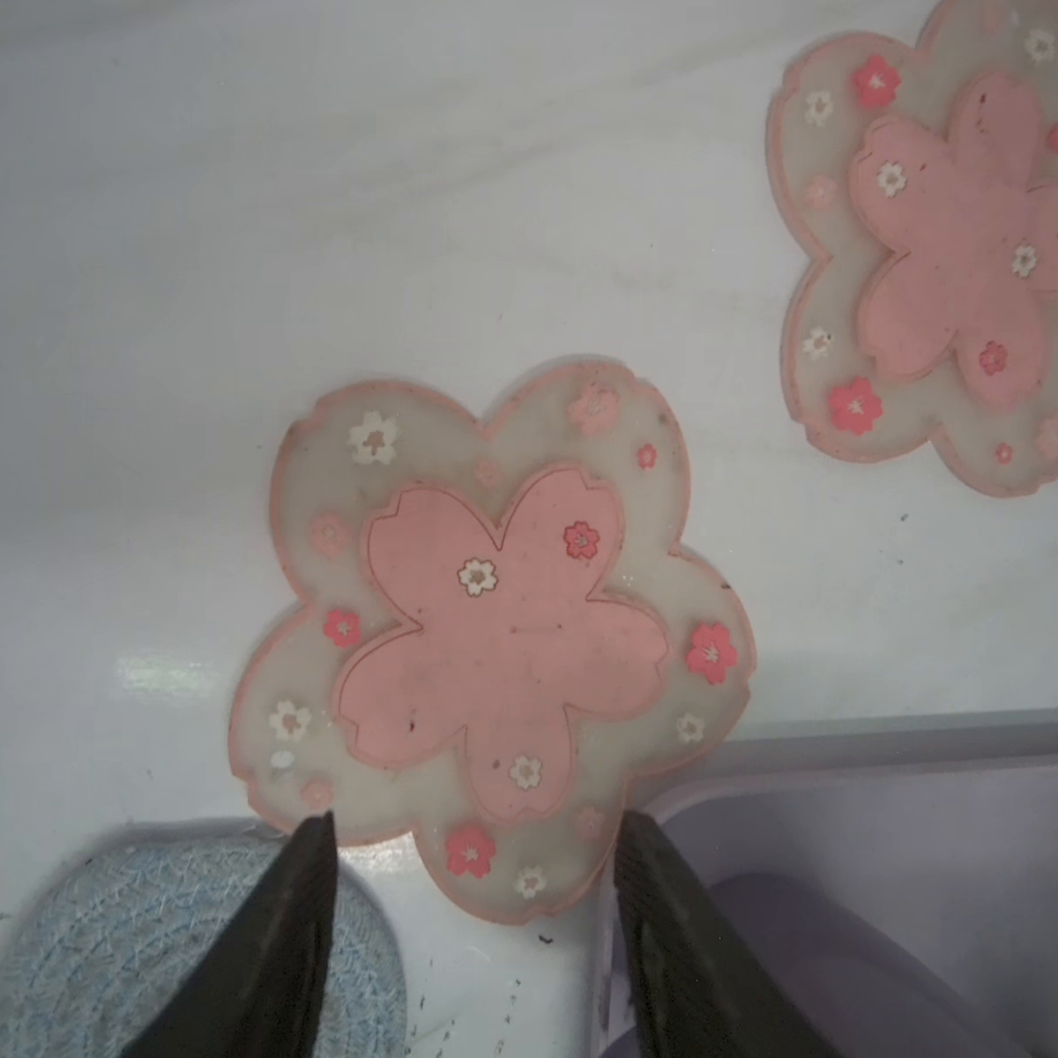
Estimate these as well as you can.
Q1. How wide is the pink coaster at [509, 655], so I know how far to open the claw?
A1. I'd say 13.8 centimetres.

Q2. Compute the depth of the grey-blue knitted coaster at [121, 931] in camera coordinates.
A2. The depth is 15.7 centimetres.

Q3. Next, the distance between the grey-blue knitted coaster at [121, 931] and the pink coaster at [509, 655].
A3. Roughly 12.3 centimetres.

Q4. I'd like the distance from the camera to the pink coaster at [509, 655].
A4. Roughly 17.2 centimetres.

